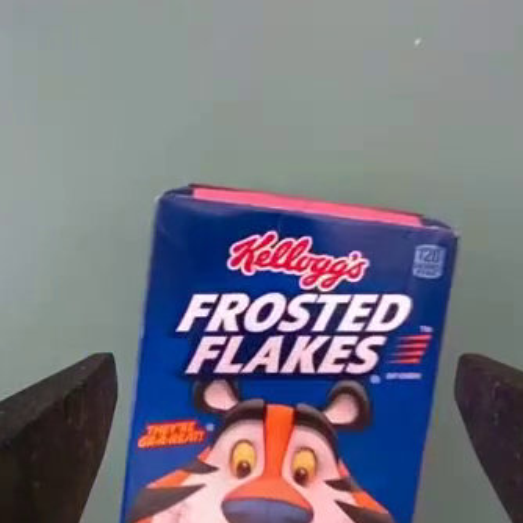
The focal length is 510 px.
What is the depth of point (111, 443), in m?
0.160
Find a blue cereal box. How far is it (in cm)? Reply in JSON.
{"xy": [298, 284], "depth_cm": 11.3}
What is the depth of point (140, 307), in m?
0.159
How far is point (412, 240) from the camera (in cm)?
11.4
